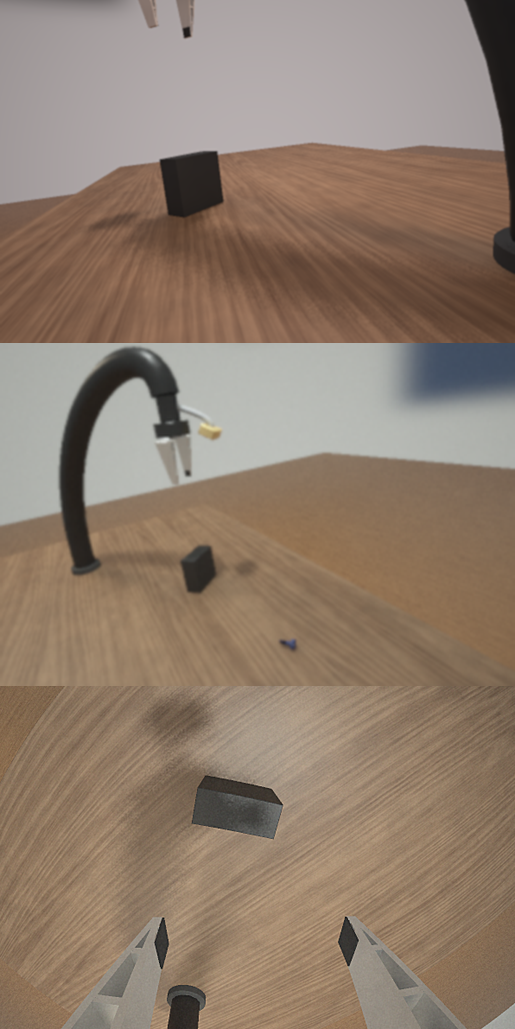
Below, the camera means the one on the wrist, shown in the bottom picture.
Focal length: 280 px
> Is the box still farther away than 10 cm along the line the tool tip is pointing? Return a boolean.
True
